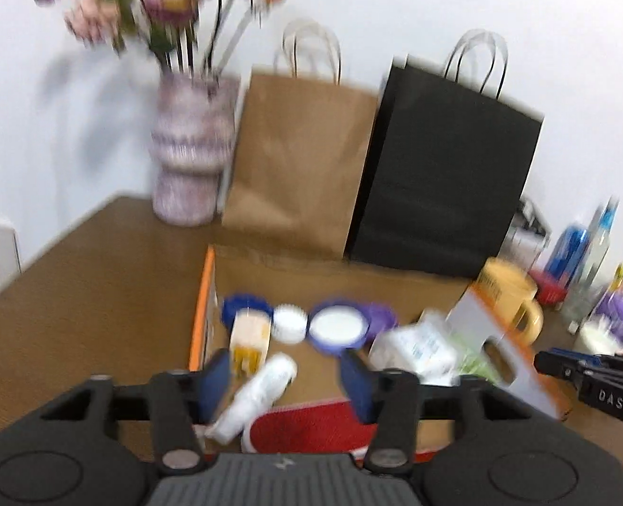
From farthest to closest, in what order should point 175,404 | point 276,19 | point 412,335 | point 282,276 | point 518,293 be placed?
point 276,19 > point 518,293 > point 282,276 > point 412,335 > point 175,404

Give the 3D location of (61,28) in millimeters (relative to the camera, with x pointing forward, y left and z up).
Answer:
(459, 476, 454)

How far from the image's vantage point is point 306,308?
0.397 meters

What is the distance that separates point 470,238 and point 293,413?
43.4 cm

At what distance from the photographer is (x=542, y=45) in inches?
19.05

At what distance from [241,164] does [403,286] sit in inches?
12.71

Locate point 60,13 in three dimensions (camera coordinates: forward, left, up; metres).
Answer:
(0.442, 0.477, 0.485)

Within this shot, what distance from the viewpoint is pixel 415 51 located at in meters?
0.514

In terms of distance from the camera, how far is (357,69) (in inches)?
20.91

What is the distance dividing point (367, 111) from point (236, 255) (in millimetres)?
310

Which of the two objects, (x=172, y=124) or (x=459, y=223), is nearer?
(x=172, y=124)

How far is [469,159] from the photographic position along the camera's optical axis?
19.25 inches

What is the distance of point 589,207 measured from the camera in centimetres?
62.8

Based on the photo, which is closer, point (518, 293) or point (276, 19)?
point (518, 293)

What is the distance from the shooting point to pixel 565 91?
20.49 inches

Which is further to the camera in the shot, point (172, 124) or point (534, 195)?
point (534, 195)

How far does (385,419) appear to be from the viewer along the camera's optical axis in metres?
0.076

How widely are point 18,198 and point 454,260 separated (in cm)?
93.9

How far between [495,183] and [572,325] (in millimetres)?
342

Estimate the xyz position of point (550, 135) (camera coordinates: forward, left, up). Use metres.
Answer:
(0.567, -0.483, 0.238)

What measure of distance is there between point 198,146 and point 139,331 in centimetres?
28.1

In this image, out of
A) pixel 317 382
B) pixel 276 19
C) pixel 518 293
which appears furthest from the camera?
pixel 276 19

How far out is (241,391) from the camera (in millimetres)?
259
